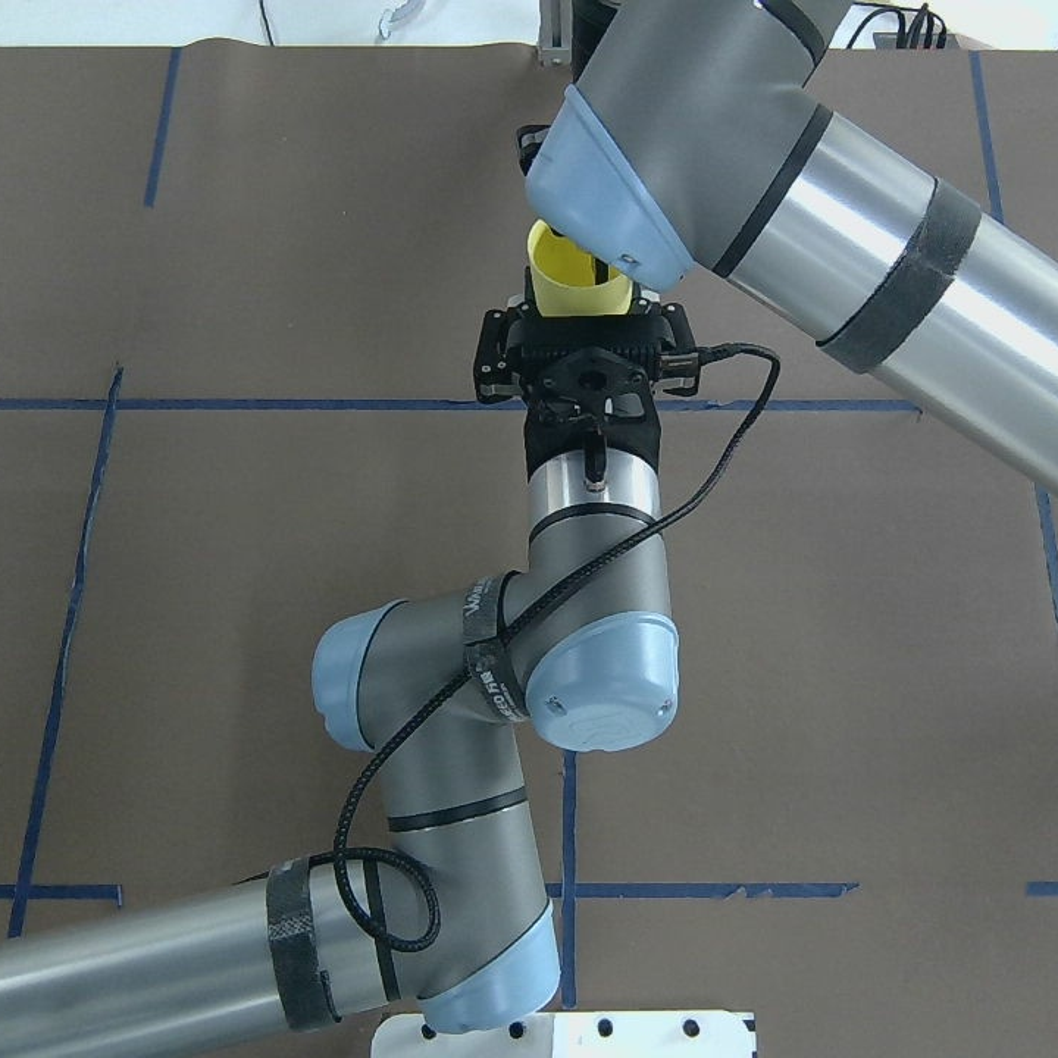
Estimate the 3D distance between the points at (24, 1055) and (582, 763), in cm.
41.1
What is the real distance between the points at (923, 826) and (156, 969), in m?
0.54
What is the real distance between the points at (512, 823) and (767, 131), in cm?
35.3
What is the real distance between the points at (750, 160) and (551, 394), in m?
0.19
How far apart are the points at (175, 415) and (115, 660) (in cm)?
21.7
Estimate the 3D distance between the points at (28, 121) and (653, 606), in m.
0.87
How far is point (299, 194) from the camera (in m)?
0.98
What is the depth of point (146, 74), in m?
1.02
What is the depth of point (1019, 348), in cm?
38.5
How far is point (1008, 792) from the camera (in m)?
0.79
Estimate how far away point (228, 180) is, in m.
0.98
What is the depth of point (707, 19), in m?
0.36
